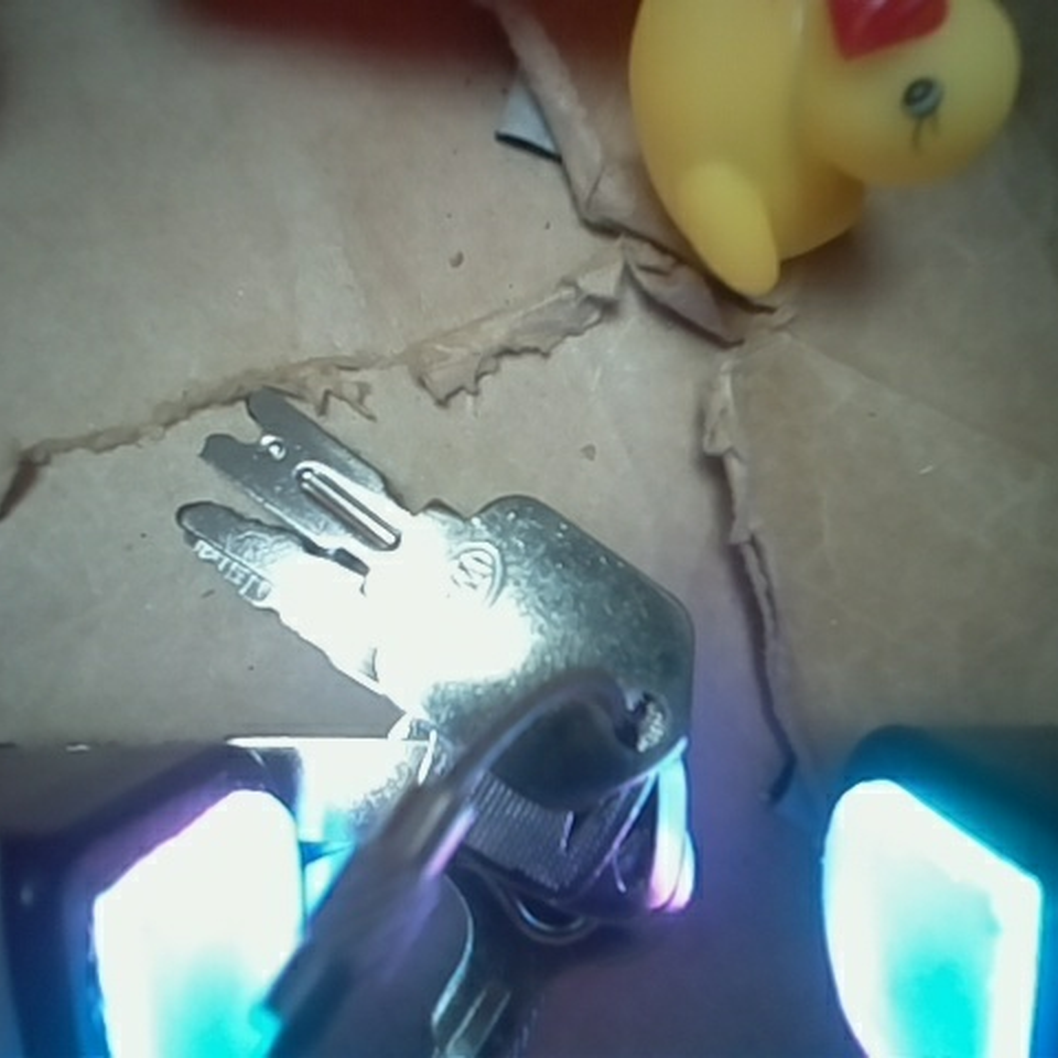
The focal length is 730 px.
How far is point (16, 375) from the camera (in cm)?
6.6
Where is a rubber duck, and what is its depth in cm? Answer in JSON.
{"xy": [779, 109], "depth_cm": 5.5}
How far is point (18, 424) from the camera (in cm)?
6.6
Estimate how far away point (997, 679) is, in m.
0.081
